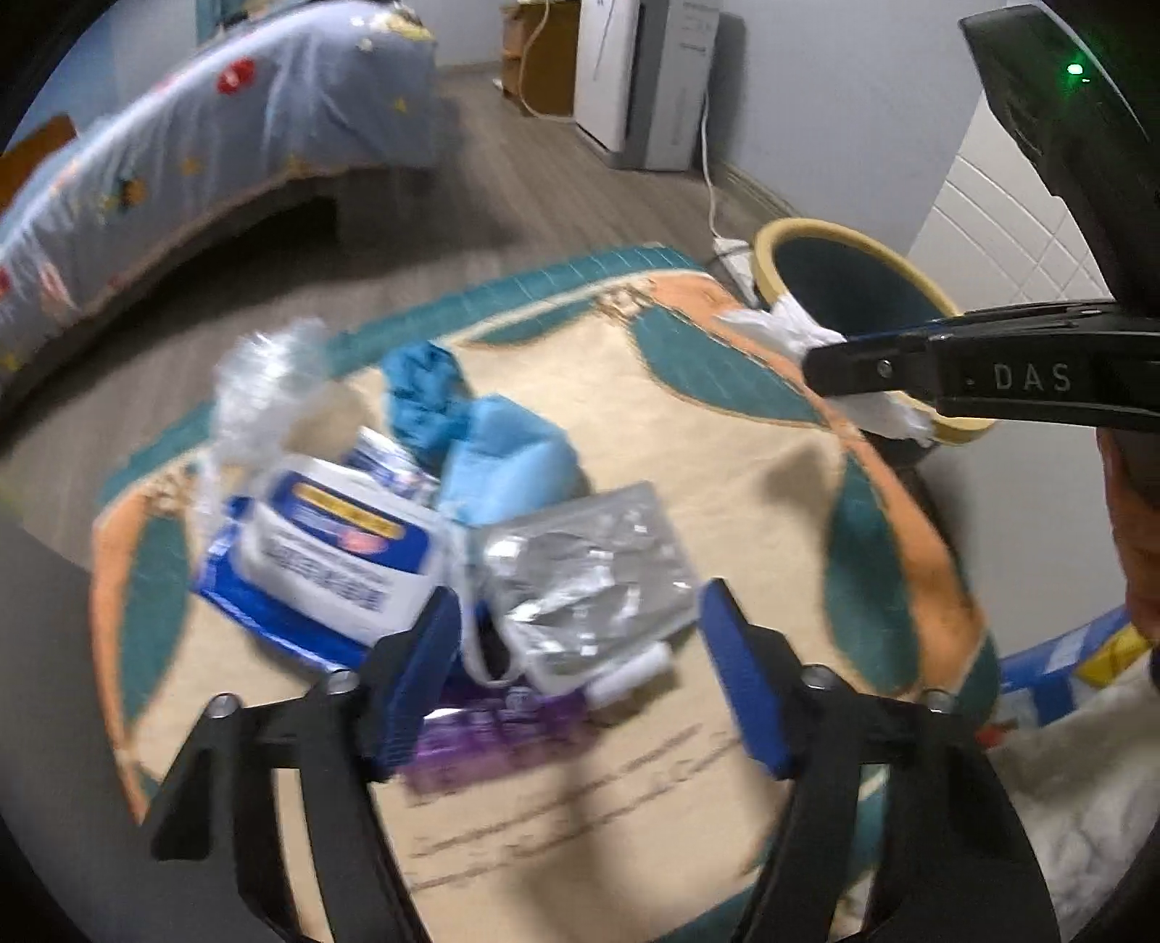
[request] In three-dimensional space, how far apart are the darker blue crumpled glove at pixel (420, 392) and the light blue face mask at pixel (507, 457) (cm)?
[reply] 6.2
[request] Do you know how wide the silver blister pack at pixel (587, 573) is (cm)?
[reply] 6.6
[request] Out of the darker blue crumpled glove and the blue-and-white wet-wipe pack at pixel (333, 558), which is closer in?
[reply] blue-and-white wet-wipe pack
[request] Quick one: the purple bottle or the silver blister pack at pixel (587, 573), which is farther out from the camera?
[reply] silver blister pack
